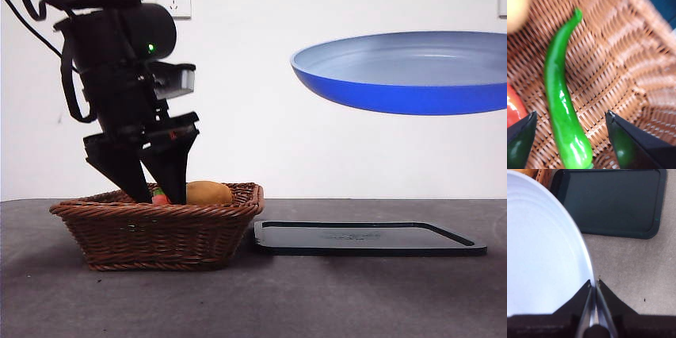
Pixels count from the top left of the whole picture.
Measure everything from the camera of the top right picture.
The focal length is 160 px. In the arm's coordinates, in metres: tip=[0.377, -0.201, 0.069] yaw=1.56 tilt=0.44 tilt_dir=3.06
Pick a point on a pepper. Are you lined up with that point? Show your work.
Pepper: pixel (561, 101)
Where the gripper would land: (571, 113)
Offset right in the image ≈ -0.009 m
Offset up in the image ≈ 0.011 m
Image right, in the arm's axes = (cos(yaw), sin(yaw)) = (cos(1.56), sin(1.56)) = (0.011, 1.000)
Image up, in the arm's axes = (-sin(yaw), cos(yaw)) = (-1.000, 0.011)
Move = offset right · image right + offset up · image up = -0.009 · (0.011, 1.000) + 0.011 · (-1.000, 0.011) = (-0.011, -0.009) m
Target = tip + move = (0.377, -0.201) + (-0.011, -0.009) = (0.366, -0.210) m
Distance to move = √((-0.011)² + (-0.009)²) = 0.014 m
Lined up (within 0.02 m)? 0.014 < 0.02, so yes
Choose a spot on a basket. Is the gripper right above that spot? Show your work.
Basket: pixel (623, 58)
Where the gripper would land: (571, 113)
Offset right in the image ≈ 0.055 m
Offset up in the image ≈ 0.056 m
Image right, in the arm's axes = (cos(yaw), sin(yaw)) = (cos(1.56), sin(1.56)) = (0.011, 1.000)
Image up, in the arm's axes = (-sin(yaw), cos(yaw)) = (-1.000, 0.011)
Move = offset right · image right + offset up · image up = 0.055 · (0.011, 1.000) + 0.056 · (-1.000, 0.011) = (-0.055, 0.056) m
Target = tip + move = (0.377, -0.201) + (-0.055, 0.056) = (0.322, -0.145) m
Distance to move = √((-0.055)² + 0.056²) = 0.078 m
Lined up (within 0.02 m)? 0.078 ≥ 0.02, so no
